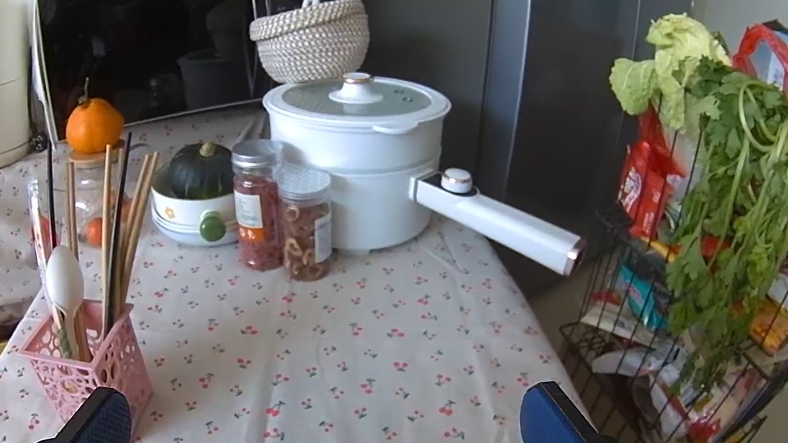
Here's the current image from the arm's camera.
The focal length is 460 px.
### For a 20 mm opening, is the long handle narrow enough? Yes or no?
No

### Give me the direct distance from the long handle at (498,218) to the white pot at (358,159). Give it in mm.
165 mm

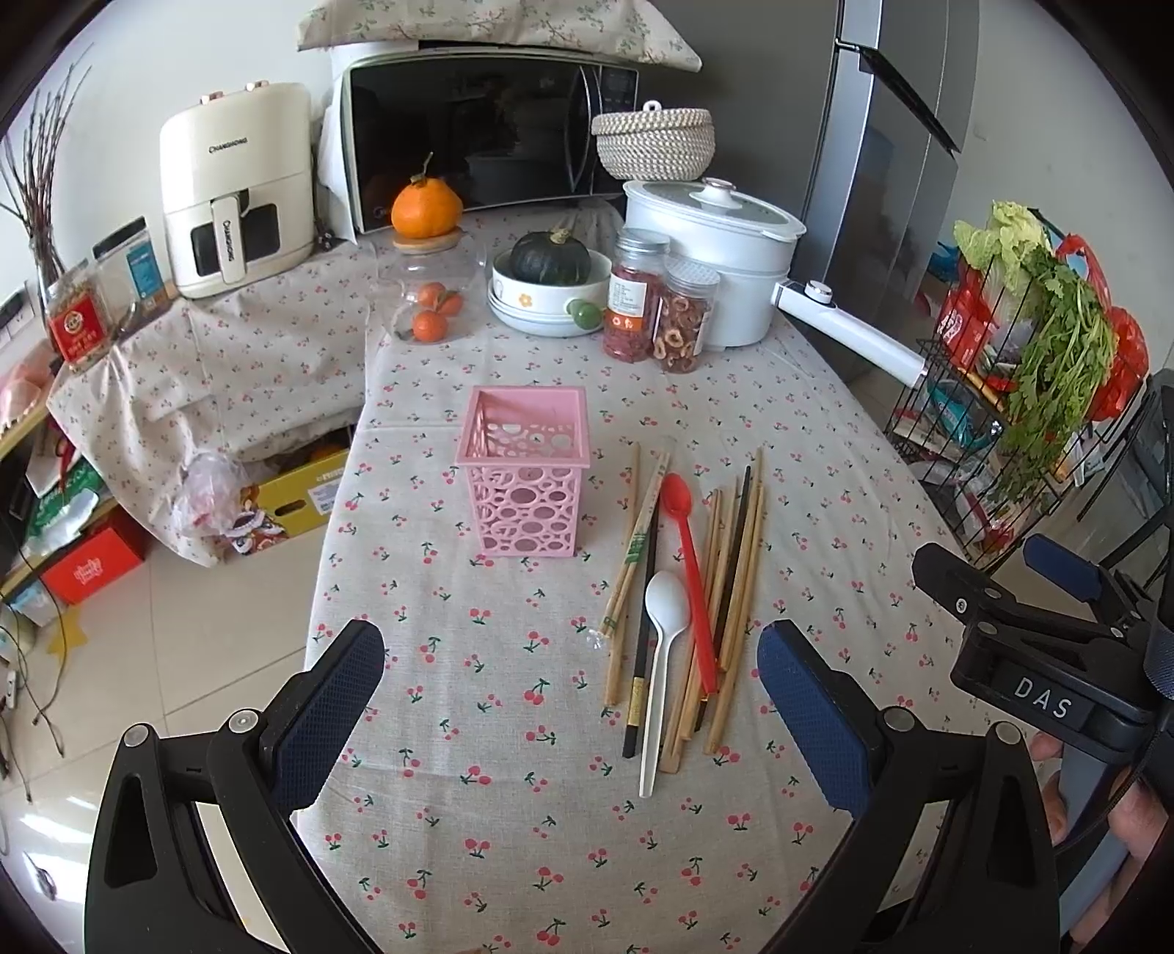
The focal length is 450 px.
### Give me the direct distance from the red spoon at (690,566) to the white spoon at (665,639). Give it in mm.
59 mm

